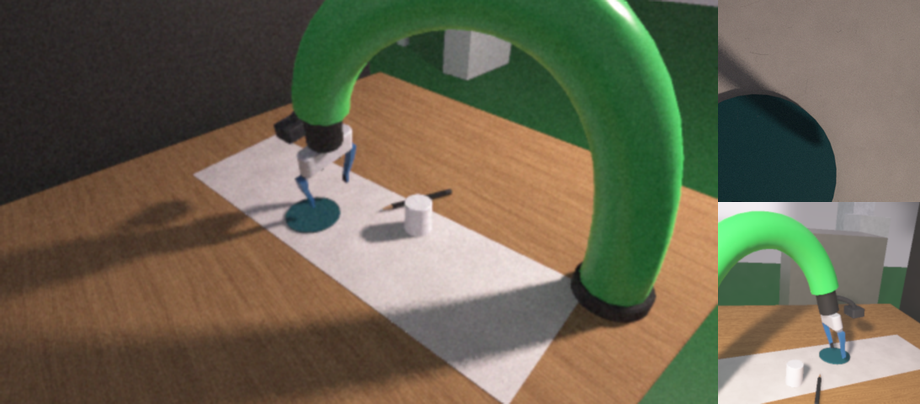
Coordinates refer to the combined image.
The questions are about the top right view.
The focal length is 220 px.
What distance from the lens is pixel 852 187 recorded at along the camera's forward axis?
13.4 centimetres

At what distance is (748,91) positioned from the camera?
0.130 meters

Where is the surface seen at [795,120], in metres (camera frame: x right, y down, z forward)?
(-0.014, 0.011, 0.128)

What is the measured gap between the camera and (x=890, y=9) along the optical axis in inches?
5.66

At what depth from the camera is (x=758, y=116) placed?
12.6 cm

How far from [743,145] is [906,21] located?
0.129m

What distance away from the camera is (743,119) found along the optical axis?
12.4cm

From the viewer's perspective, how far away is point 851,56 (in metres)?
0.139

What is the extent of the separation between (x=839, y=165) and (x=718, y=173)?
7.0 centimetres

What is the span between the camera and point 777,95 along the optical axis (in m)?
0.132

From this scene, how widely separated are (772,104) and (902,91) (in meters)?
0.083

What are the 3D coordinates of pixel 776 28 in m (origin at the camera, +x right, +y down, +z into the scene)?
(-0.026, -0.045, 0.134)

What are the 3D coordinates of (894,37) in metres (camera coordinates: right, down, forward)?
(0.049, -0.041, 0.143)

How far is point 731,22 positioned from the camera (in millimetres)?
131

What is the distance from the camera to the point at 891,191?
0.137 m
